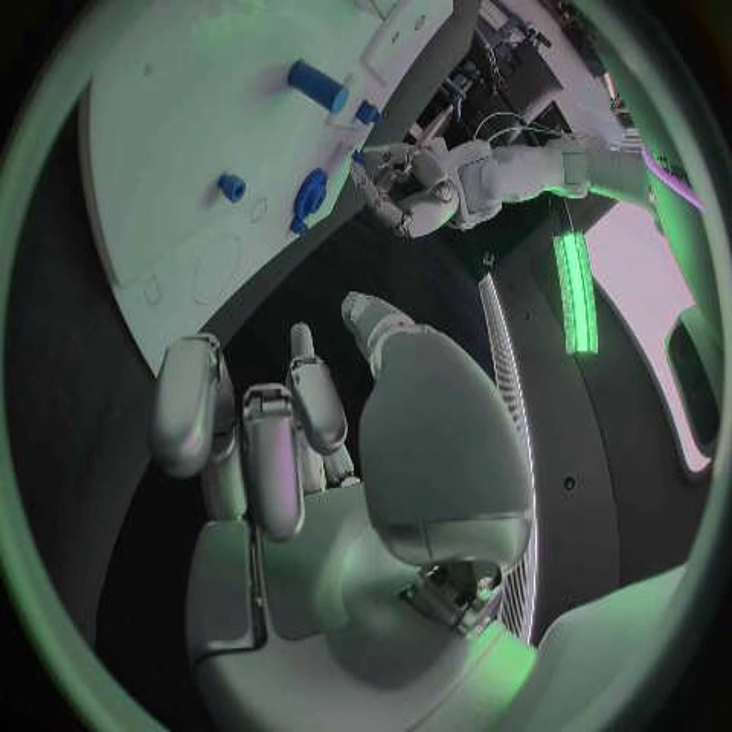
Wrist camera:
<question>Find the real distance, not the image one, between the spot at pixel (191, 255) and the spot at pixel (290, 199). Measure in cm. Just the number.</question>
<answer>14</answer>
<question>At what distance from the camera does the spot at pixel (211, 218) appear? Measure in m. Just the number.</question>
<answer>0.11</answer>
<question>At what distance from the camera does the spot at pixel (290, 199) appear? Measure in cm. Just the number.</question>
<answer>21</answer>
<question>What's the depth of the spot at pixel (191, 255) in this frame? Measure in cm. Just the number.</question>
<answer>11</answer>
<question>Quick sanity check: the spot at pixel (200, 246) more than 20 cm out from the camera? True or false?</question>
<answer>false</answer>
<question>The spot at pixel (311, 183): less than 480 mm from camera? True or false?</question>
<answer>true</answer>
